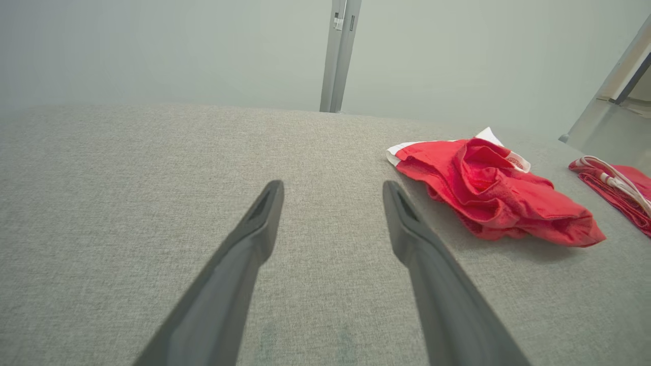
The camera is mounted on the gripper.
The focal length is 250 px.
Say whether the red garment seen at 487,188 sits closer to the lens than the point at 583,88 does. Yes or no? yes
